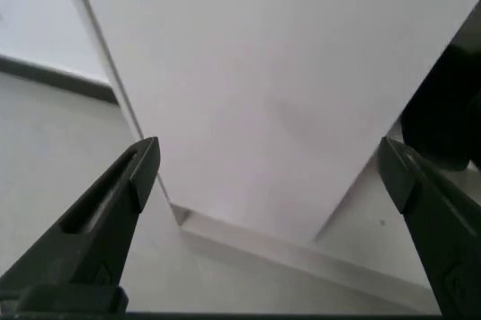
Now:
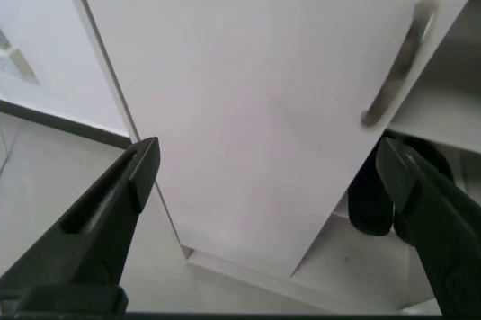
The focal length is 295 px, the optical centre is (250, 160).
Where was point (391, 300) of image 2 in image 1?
hidden
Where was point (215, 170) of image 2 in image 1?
[207, 33]
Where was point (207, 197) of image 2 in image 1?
[197, 102]
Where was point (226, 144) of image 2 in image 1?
out of view
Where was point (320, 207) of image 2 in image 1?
[380, 91]
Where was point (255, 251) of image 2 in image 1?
[267, 201]
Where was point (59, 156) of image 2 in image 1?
[32, 111]
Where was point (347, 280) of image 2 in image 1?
[384, 245]
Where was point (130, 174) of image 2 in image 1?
on the gripper
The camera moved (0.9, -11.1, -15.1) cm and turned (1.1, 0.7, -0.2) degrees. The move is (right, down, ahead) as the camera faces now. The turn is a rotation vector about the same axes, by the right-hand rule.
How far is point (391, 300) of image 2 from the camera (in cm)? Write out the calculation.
In image 1: hidden, so can't triangulate
Depth ≈ 64.6 cm
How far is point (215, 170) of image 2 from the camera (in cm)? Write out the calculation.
In image 1: (207, 33)
Lens distortion: small
With the camera's turn undone = (207, 33) rotated by (-1.1, -0.7, 0.2) degrees = (204, 39)
Parallax in y = 39 − 170 = -131 px
Pixels from centre = 39 − 160 = -121 px
Depth = (focal length × move down − pixels from centre × move ahead) / parallax = (295 × (-11.1) − (-121) × (-15.1)) / (-131) = (-3274.5 − 1827.1) / (-131) = -5101.6 / (-131) = 38.9 cm
